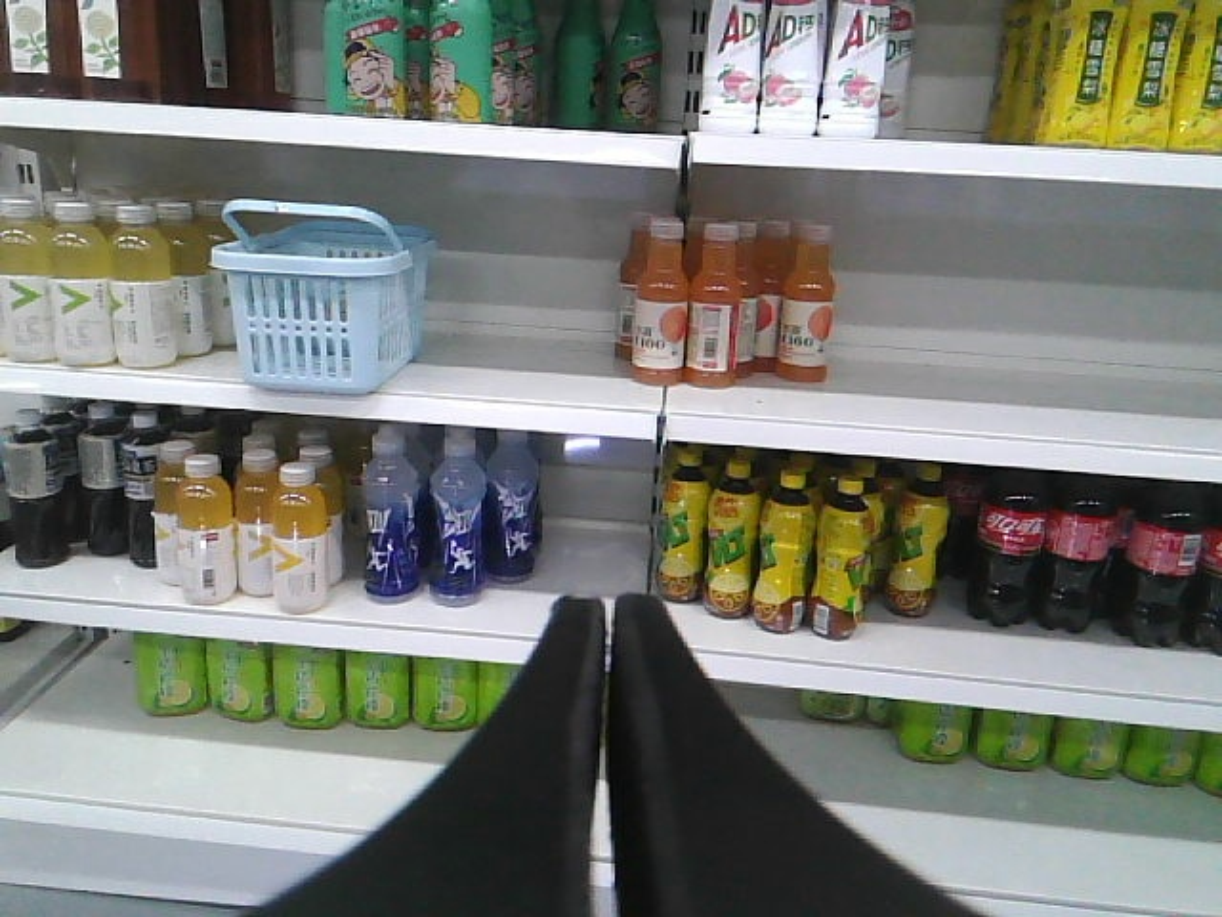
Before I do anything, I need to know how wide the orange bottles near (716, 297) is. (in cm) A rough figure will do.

6

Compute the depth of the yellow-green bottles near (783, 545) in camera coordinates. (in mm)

1147

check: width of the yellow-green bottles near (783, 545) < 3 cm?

No.

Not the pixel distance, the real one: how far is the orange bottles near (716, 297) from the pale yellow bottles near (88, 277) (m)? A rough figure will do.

0.71

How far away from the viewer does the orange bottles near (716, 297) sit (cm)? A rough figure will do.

112

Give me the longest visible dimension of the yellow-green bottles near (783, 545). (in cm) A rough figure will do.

21

